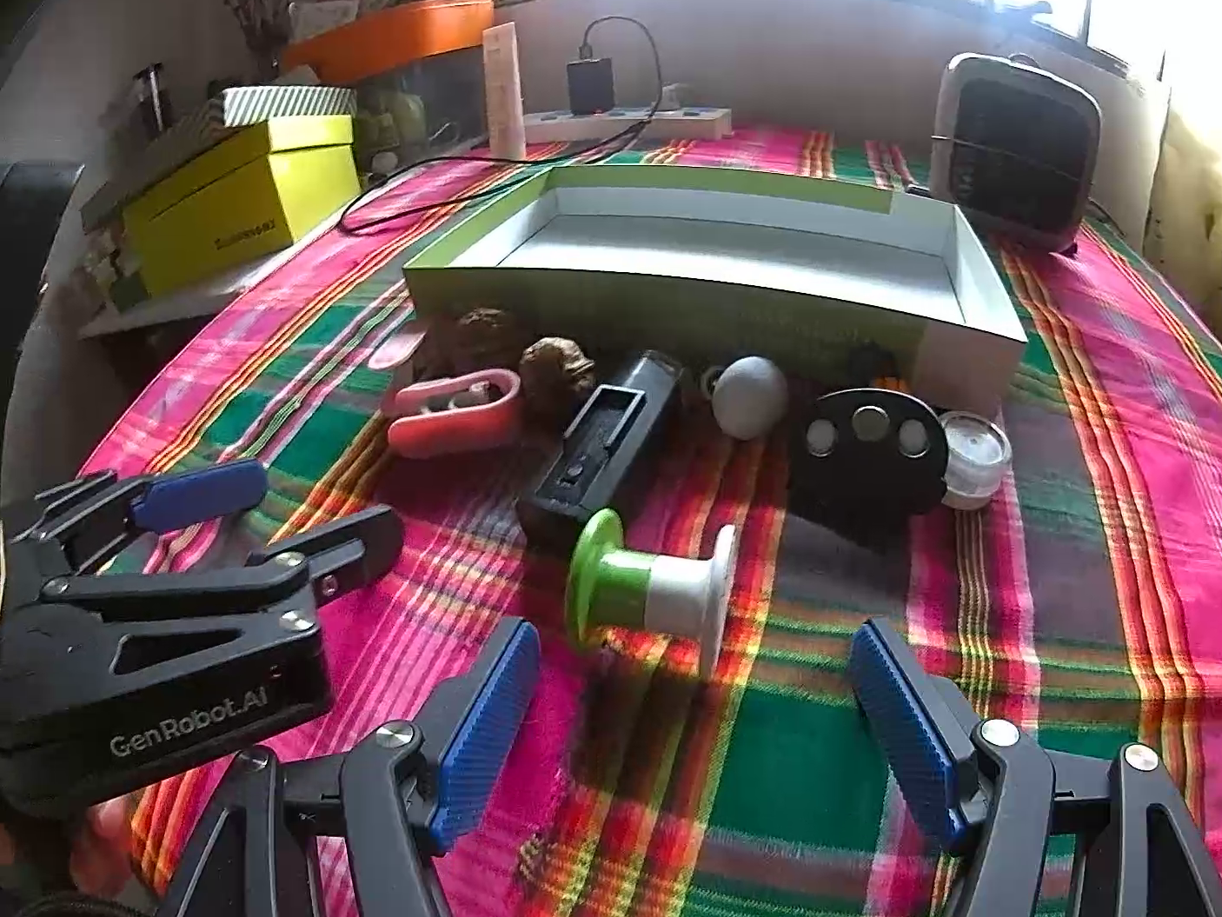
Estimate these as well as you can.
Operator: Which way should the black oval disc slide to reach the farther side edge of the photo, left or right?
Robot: Left.
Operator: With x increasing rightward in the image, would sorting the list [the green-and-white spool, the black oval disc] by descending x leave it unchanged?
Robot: No.
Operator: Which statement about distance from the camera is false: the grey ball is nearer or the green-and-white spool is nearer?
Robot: The grey ball is nearer.
